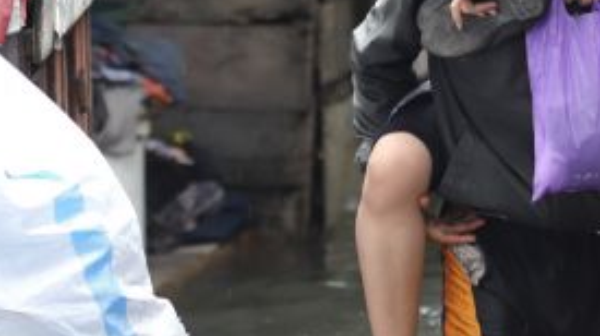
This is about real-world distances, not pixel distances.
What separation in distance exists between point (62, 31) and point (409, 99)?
2.41 m

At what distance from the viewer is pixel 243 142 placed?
18.9 meters

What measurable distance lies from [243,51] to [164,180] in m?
0.59

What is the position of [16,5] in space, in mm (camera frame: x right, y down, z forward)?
(-649, -372, 11234)

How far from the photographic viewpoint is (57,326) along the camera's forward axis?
9.12 meters

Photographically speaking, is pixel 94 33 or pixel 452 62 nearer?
pixel 452 62

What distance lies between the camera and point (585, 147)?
30.3 ft

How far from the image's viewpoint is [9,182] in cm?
926

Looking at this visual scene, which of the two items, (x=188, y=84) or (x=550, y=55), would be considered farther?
(x=188, y=84)

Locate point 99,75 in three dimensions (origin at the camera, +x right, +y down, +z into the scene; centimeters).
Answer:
(-67, -31, 1637)

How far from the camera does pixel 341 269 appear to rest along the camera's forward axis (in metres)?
17.9

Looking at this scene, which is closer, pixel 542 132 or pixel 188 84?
pixel 542 132

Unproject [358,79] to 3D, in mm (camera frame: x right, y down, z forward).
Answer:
(119, -179, 9938)

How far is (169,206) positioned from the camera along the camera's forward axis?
1839cm

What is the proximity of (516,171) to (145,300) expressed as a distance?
0.77 m

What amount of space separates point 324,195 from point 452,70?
9474mm

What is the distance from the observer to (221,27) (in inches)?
739

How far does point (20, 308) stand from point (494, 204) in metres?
1.08

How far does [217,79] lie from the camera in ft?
61.9

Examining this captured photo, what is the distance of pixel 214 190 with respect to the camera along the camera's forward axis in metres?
18.6

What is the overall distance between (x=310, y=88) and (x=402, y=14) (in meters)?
9.12
